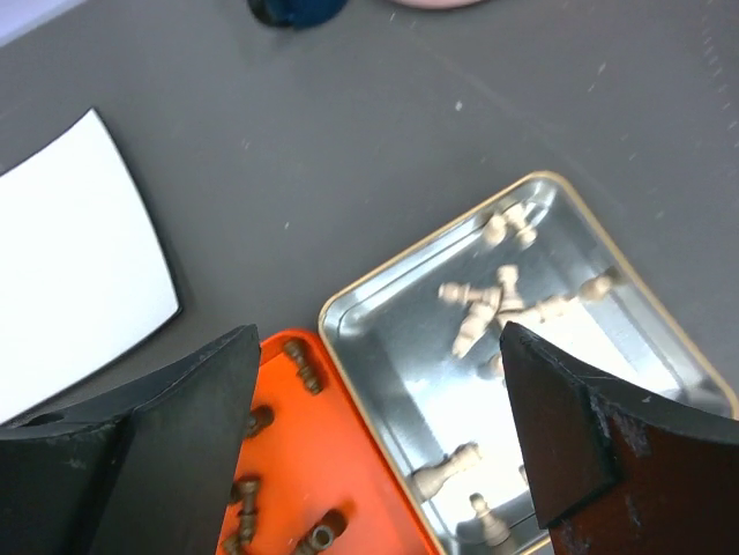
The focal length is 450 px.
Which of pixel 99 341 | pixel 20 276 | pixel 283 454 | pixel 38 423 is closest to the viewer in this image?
pixel 38 423

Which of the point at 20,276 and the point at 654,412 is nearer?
the point at 654,412

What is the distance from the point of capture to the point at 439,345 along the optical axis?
32.3 cm

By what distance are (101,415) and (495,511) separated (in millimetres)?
284

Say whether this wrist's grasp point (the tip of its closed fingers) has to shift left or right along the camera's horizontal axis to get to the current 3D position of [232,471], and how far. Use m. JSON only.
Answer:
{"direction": "left", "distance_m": 0.040}

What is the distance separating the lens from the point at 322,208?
36.4 centimetres

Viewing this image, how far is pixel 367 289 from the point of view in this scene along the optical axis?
31.6 centimetres

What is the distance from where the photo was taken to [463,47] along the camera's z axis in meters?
0.37

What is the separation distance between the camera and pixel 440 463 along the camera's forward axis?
305mm

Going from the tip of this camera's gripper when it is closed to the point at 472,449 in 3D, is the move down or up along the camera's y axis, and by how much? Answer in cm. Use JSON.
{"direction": "down", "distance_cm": 9.2}

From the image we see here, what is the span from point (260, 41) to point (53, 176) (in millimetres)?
221

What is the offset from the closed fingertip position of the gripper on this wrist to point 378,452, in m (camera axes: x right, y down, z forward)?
(0.001, 0.085, 0.119)

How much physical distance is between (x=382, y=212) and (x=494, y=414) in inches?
6.71

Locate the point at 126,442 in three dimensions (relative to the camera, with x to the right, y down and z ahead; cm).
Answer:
(-4.1, 2.7, 7.3)

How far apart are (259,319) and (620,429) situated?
309mm

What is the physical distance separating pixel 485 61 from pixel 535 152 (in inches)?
3.55

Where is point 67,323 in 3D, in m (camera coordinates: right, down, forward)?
(-0.251, 0.037, 0.364)

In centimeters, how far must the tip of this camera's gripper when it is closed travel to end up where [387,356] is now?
18.2

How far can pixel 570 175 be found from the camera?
0.34 metres

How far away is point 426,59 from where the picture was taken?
0.38 m

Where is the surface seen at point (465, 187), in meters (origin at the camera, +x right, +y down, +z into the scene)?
(0.070, -0.070, 0.348)

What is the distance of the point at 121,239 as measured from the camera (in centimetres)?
37.0

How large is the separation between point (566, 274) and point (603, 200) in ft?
0.21

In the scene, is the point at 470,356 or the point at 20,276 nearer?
the point at 470,356

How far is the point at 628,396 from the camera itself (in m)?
0.09

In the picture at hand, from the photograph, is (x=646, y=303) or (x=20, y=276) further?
(x=20, y=276)

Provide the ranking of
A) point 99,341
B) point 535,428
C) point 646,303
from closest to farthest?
1. point 535,428
2. point 646,303
3. point 99,341
